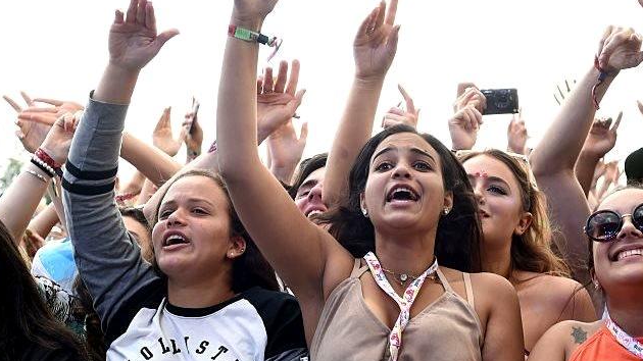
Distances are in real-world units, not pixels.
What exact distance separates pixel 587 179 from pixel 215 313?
2.23m

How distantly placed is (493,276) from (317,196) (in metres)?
1.18

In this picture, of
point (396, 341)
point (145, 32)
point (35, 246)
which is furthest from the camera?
point (35, 246)

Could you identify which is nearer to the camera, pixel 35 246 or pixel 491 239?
pixel 491 239

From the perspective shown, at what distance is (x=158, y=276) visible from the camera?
3509 mm

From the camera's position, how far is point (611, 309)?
306 centimetres

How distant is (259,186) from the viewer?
308cm

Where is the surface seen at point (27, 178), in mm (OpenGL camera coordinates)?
(-1041, 5, -4054)

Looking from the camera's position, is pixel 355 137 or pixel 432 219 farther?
pixel 355 137

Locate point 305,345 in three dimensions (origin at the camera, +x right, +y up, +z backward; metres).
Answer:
(-0.04, -0.46, -3.19)

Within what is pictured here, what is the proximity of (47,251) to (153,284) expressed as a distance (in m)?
0.93

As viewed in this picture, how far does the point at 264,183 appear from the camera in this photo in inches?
122

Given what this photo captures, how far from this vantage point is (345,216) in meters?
3.45

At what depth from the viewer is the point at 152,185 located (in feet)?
17.9

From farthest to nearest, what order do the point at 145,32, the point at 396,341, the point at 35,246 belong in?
the point at 35,246
the point at 145,32
the point at 396,341

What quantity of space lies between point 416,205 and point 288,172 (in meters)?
2.54

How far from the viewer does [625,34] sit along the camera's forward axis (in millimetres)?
3845

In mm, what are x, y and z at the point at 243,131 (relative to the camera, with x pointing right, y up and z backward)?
(-213, 135, -3120)

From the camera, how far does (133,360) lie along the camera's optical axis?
315 cm

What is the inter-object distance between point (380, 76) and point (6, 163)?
156ft

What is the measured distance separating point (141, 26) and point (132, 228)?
3.17 feet

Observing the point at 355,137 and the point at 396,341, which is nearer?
the point at 396,341

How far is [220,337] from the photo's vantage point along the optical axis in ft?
10.4
